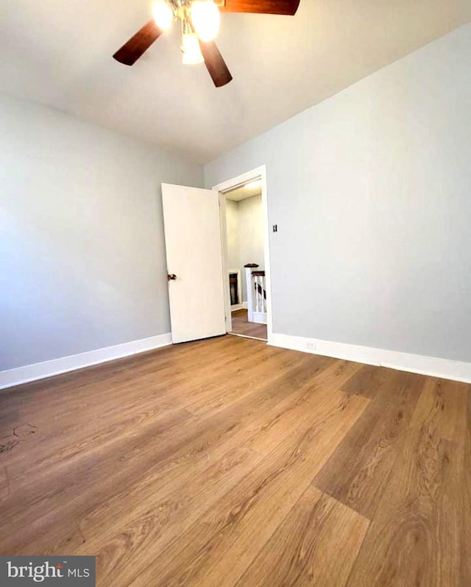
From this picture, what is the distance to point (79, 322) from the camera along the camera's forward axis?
8.43 ft

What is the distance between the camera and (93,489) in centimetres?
109

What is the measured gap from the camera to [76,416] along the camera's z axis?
5.49 feet

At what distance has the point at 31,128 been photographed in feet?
7.39

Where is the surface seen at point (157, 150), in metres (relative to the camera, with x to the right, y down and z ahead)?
(-1.01, -1.85, 3.13)

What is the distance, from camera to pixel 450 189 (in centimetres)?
181

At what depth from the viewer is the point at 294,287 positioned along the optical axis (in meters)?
2.76

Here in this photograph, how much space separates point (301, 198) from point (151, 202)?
1.86 metres

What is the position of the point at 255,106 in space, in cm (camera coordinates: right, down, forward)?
(19, -184, 239)

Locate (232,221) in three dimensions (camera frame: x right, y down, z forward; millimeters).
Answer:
(-62, -1754, 5871)

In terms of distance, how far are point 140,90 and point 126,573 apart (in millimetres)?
3036

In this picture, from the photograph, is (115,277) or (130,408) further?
(115,277)

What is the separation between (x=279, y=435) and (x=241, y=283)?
15.9 feet

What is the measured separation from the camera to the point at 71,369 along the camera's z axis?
250 cm

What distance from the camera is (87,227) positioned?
102 inches

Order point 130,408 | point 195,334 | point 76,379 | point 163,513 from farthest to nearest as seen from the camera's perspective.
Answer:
point 195,334 → point 76,379 → point 130,408 → point 163,513

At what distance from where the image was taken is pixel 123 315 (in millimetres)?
2889

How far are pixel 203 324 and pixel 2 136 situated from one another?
2.75 metres

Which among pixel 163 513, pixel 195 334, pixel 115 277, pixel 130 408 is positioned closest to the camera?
pixel 163 513

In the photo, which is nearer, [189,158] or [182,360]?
[182,360]

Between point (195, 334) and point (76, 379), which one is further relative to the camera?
point (195, 334)

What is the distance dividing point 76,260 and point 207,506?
2.51 metres

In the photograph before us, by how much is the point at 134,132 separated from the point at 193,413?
3.02 metres
